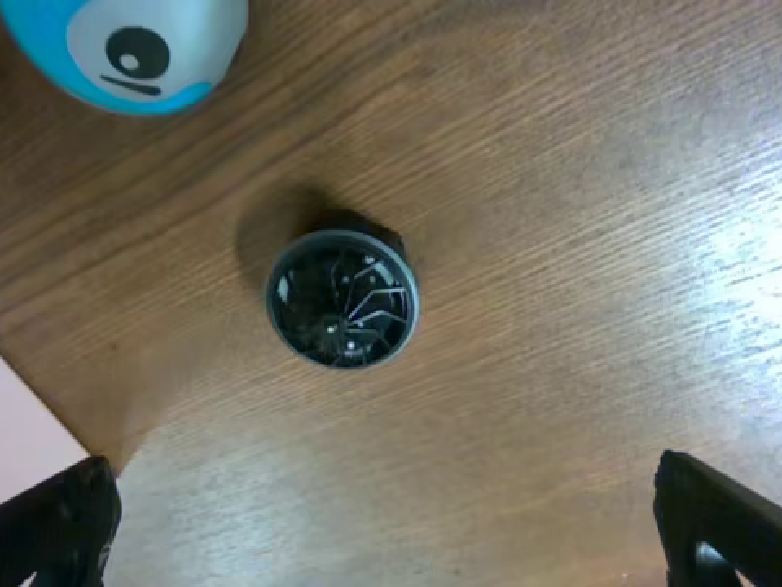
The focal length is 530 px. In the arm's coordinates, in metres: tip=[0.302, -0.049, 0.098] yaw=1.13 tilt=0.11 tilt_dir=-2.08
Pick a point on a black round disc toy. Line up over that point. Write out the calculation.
Black round disc toy: at (341, 294)
Spot straight below the gripper: (402, 291)
Gap right in the image ≈ -0.021 m
Gap up in the image ≈ -0.001 m
Image right, in the arm's axes = (cos(yaw), sin(yaw)) = (cos(1.13), sin(1.13)) = (0.427, 0.904)
Image up, in the arm's axes = (-sin(yaw), cos(yaw)) = (-0.904, 0.427)
Move = gap right × image right + gap up × image up = -0.021 × (0.427, 0.904) + (-0.001) × (-0.904, 0.427) = (-0.008, -0.019) m
Target = tip + move = (0.302, -0.049) + (-0.008, -0.019) = (0.294, -0.068) m
Length of the move = √((-0.008)² + (-0.019)²) = 0.021 m
Already lined up (within 0.02 m)? 0.021 ≥ 0.02, so no
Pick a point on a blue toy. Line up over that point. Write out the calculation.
Blue toy: at (136, 54)
Spot straight below the gripper: (402, 291)
Gap right in the image ≈ -0.062 m
Gap up in the image ≈ 0.071 m
Image right, in the arm's axes = (cos(yaw), sin(yaw)) = (cos(1.13), sin(1.13)) = (0.427, 0.904)
Image up, in the arm's axes = (-sin(yaw), cos(yaw)) = (-0.904, 0.427)
Move = gap right × image right + gap up × image up = -0.062 × (0.427, 0.904) + 0.071 × (-0.904, 0.427) = (-0.091, -0.026) m
Target = tip + move = (0.302, -0.049) + (-0.091, -0.026) = (0.211, -0.075) m
Length of the move = √((-0.091)² + (-0.026)²) = 0.095 m
Already lined up (within 0.02 m)? 0.095 ≥ 0.02, so no
